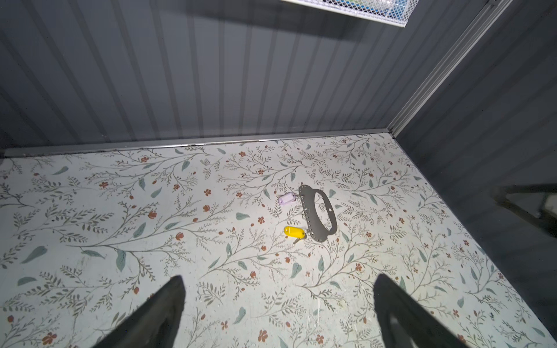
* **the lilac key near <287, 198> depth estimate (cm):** 50
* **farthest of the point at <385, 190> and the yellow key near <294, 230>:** point at <385, 190>
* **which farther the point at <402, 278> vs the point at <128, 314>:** point at <402, 278>
